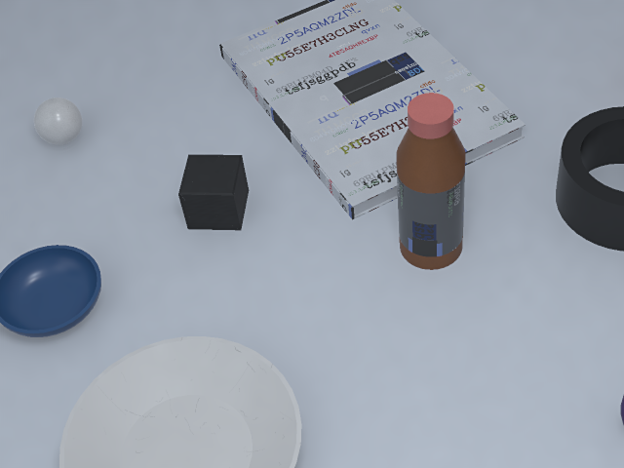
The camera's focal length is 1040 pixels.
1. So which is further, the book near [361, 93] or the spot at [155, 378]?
The book near [361, 93].
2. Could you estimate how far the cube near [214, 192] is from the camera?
Around 77.3 cm.
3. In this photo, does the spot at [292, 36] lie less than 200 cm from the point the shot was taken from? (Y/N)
Y.
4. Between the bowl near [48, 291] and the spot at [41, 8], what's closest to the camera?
The bowl near [48, 291].
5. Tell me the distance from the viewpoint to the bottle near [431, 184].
Around 69.3 cm.
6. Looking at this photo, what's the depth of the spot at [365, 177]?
Around 80.8 cm.
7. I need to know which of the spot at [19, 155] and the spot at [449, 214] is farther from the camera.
The spot at [19, 155].
